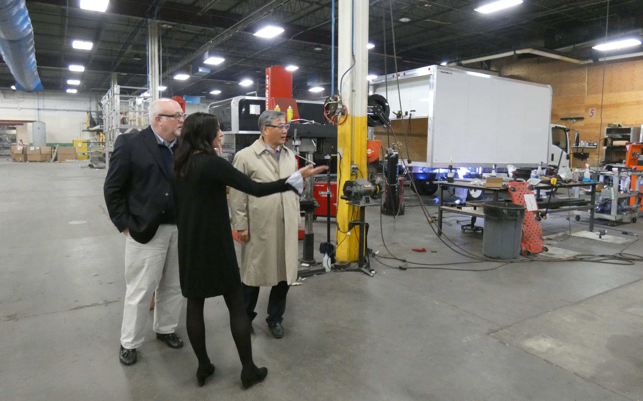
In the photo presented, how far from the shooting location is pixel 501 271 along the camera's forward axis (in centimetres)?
466

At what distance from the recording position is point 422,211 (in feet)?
29.7

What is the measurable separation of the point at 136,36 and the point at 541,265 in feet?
52.1

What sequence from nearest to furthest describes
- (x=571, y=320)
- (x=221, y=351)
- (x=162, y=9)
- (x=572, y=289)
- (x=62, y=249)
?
(x=221, y=351)
(x=571, y=320)
(x=572, y=289)
(x=62, y=249)
(x=162, y=9)

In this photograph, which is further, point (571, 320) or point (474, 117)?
point (474, 117)

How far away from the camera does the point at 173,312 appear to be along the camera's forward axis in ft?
9.28

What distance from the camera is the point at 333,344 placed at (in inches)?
112

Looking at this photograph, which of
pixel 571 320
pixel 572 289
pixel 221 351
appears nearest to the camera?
pixel 221 351

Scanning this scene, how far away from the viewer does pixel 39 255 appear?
5.05 metres

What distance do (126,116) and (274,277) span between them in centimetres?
1353

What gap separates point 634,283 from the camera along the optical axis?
4264 millimetres

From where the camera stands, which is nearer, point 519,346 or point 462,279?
point 519,346

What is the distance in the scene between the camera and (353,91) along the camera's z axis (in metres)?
4.57

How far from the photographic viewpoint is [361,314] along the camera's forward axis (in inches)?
133

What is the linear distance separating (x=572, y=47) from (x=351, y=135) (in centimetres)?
1308

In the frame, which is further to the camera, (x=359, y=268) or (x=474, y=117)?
(x=474, y=117)

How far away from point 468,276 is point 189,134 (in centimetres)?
352

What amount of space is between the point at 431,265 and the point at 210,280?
3371 mm

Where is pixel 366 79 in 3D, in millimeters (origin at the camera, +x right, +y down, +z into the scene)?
(513, -1392, 4583)

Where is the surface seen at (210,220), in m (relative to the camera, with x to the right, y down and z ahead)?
(-0.58, 0.10, 2.10)

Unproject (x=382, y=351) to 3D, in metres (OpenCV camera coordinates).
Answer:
(0.42, 1.04, 2.75)

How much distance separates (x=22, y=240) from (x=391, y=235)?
5476 mm

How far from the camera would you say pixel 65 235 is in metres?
6.12
